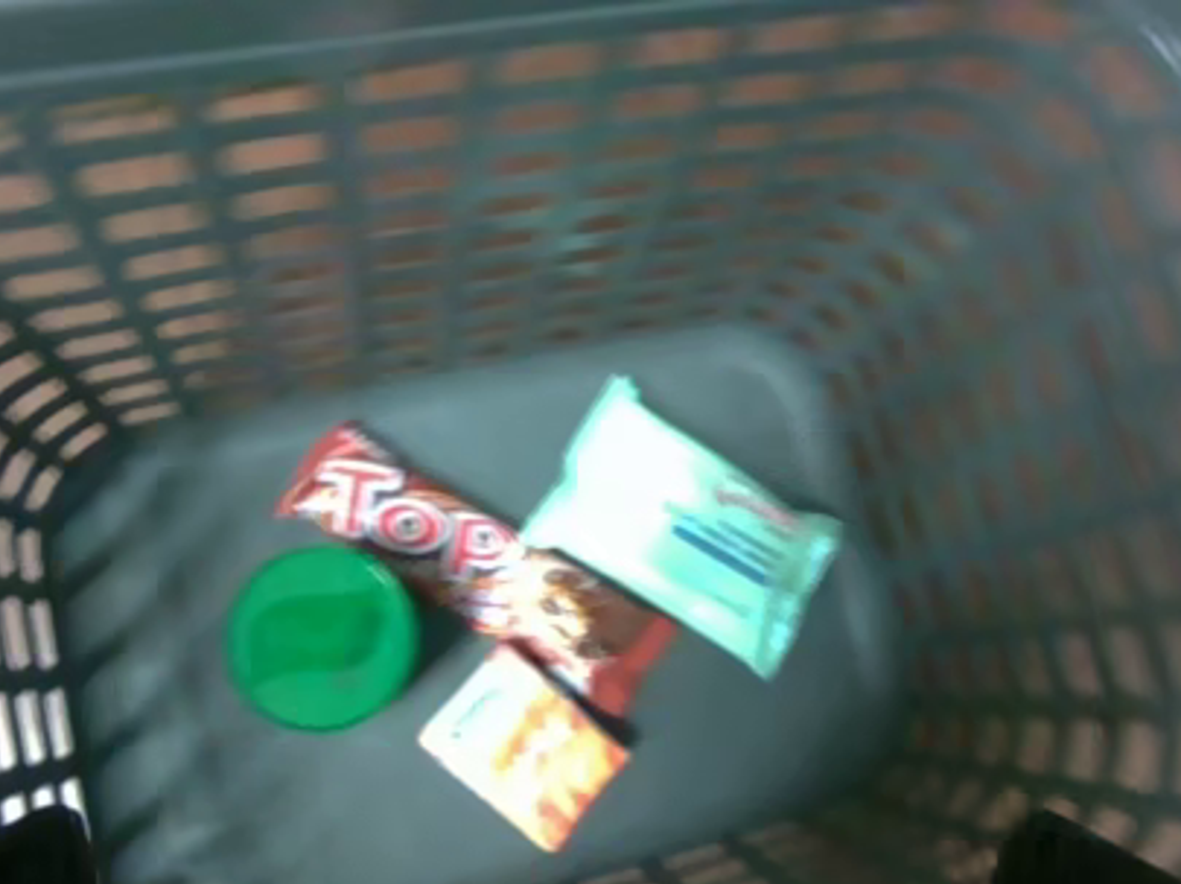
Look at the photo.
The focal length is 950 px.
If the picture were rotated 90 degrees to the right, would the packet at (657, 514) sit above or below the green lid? below
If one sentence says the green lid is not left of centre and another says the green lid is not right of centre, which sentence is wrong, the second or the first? the first
